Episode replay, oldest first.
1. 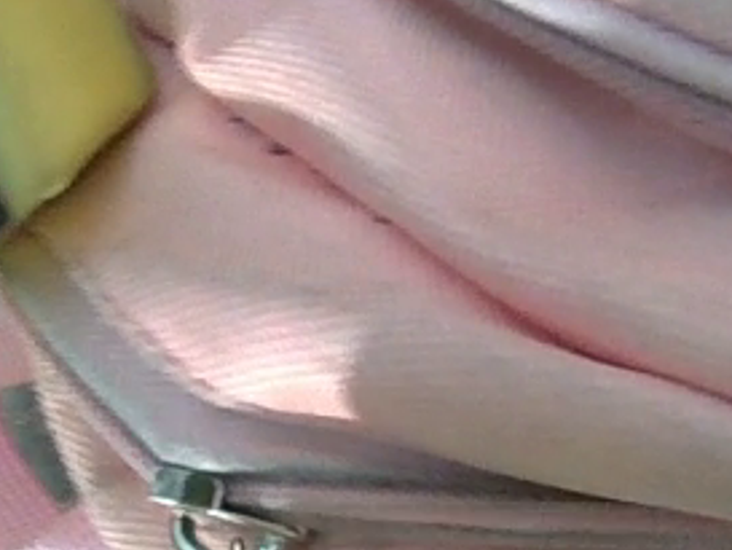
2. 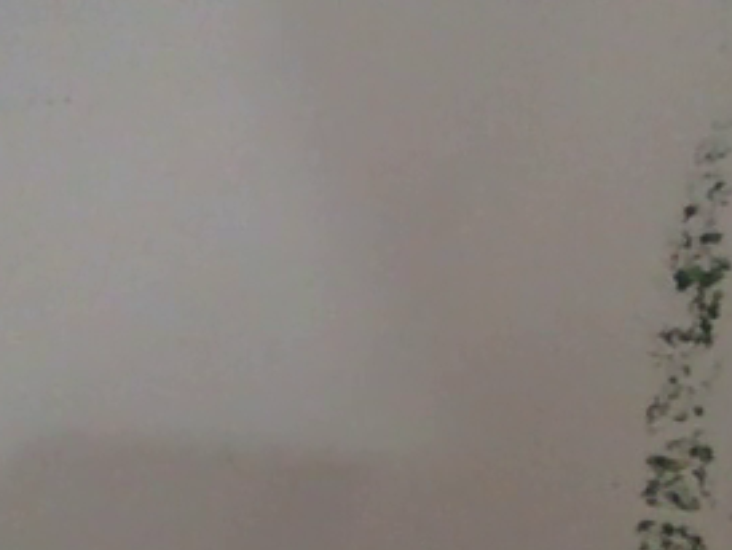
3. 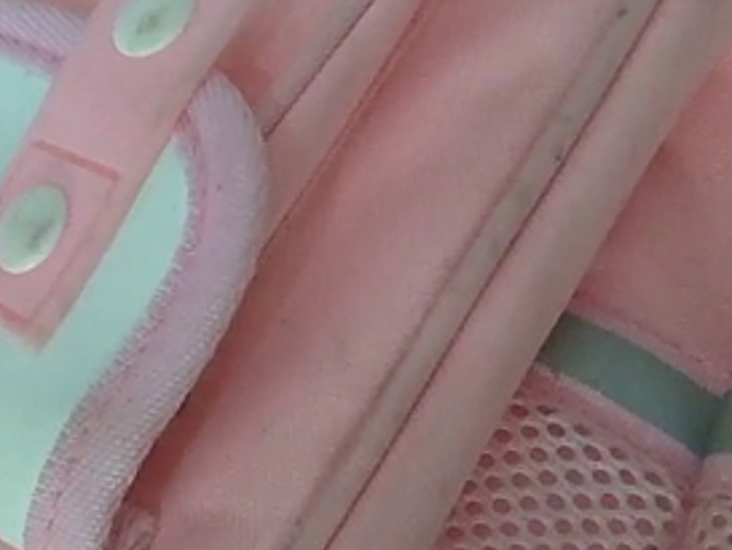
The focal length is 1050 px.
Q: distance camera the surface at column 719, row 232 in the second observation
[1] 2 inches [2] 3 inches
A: 2
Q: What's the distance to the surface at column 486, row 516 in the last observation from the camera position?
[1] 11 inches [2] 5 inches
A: 2
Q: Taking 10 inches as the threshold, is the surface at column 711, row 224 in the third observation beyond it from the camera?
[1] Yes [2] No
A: 2
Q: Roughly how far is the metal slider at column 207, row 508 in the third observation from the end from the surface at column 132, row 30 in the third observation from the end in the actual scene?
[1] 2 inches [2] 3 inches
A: 1
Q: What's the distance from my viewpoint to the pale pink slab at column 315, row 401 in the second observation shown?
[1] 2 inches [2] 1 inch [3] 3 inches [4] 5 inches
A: 3
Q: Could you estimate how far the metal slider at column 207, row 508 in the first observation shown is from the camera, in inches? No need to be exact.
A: 4 inches.
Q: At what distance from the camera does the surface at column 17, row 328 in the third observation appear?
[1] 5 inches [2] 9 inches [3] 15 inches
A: 1
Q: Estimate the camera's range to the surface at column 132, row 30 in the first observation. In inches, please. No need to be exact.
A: 5 inches.
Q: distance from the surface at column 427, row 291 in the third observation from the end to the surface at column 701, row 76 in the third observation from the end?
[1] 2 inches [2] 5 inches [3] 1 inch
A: 3
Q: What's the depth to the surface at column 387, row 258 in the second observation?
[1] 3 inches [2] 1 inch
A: 1
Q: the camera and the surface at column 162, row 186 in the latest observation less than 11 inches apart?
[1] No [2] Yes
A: 2
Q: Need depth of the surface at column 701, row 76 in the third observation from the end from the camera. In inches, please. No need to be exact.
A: 4 inches.
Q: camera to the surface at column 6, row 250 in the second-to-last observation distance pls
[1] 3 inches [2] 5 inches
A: 1
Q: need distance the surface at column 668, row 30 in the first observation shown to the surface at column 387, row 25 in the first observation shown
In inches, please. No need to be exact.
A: 1 inch.
